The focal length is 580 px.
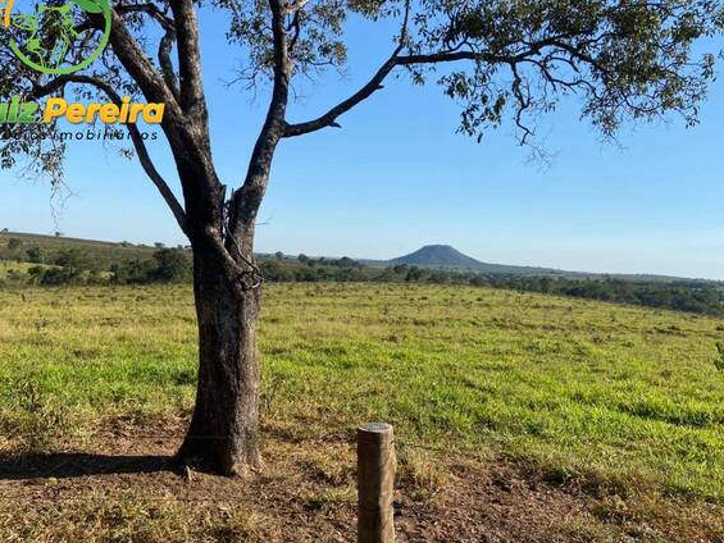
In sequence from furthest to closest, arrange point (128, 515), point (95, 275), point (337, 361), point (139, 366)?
1. point (95, 275)
2. point (337, 361)
3. point (139, 366)
4. point (128, 515)

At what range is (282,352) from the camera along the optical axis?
1407 centimetres

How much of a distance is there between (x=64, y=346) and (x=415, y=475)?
34.3 feet

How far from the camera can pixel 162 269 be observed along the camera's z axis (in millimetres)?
50340

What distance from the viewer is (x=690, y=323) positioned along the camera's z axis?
2973cm

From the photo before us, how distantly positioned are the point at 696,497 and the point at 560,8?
17.2ft

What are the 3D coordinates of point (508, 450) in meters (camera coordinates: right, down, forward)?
(1.77, 2.16, 7.09)

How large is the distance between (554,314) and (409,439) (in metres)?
24.7

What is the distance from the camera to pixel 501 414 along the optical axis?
29.4 feet

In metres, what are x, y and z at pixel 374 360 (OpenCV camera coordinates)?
(0.29, 2.01, 13.20)

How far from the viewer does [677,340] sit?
72.0 ft

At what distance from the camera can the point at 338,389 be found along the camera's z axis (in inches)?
393

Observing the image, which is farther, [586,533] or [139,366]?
[139,366]

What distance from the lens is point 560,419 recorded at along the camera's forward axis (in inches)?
351

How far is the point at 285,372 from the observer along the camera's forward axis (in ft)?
36.8

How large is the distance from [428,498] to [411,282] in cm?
5604

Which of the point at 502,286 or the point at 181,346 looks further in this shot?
the point at 502,286

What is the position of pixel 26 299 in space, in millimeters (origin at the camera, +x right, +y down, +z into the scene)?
(-17360, 1425, 30402)

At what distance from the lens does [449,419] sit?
8521 mm

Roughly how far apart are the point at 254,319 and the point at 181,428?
99.6 inches

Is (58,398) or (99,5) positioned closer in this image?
(99,5)

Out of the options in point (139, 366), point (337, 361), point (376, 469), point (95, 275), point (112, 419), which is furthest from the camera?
point (95, 275)

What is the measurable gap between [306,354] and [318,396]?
14.4 ft
